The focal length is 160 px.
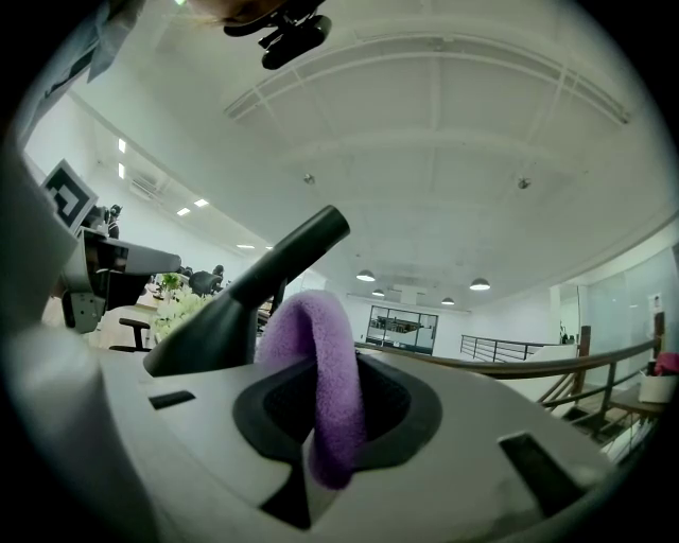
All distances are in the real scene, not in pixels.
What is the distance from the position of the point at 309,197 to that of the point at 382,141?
6.846ft

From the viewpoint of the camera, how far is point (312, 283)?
6230 mm

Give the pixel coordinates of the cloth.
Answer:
(324, 372)

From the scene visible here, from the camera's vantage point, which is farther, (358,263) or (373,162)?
(358,263)

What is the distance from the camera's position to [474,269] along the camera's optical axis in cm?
440.4

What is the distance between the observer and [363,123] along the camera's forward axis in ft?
5.93

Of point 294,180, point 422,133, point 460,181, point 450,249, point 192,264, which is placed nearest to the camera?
point 422,133

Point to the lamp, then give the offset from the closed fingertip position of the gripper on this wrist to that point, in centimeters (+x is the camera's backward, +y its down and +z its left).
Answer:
[256, 292], offset (-4.9, -2.8, 8.1)

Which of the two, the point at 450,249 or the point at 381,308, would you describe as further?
the point at 381,308

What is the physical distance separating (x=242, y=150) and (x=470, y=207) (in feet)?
14.03

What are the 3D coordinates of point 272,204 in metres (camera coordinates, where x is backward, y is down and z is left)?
(-2.892, -1.263, 1.339)

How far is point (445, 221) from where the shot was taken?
3153 millimetres

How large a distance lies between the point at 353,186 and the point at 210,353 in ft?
11.06

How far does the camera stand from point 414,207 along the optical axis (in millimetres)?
3108

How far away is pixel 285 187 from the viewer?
300.1 cm

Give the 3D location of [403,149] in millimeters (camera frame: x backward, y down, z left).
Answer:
(-2020, -1820, -964)

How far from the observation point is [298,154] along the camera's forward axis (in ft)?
8.14

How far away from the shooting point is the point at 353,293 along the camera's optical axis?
747.0cm

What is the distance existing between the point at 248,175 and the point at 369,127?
206.2 centimetres
